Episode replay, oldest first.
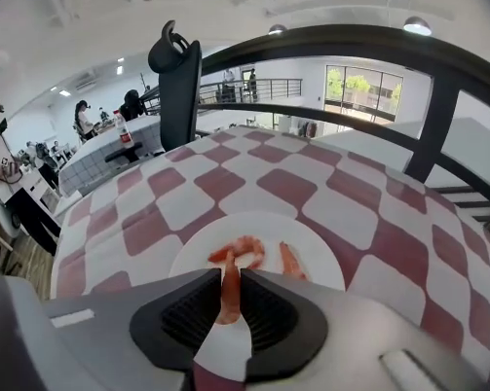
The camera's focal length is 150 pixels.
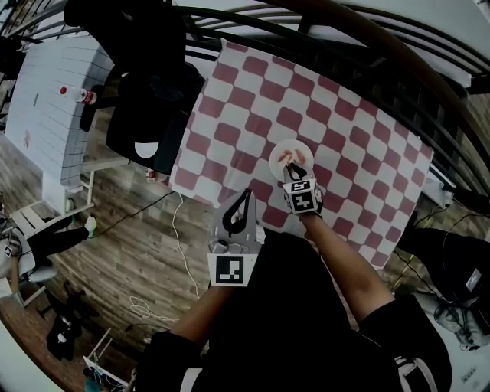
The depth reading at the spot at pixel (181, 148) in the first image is 37.6 centimetres.
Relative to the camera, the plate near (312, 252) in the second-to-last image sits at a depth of 13.0 centimetres.
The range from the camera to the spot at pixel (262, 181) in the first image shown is 23.5 centimetres.
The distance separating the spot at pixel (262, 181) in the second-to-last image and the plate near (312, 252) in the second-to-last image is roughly 13.5 centimetres.
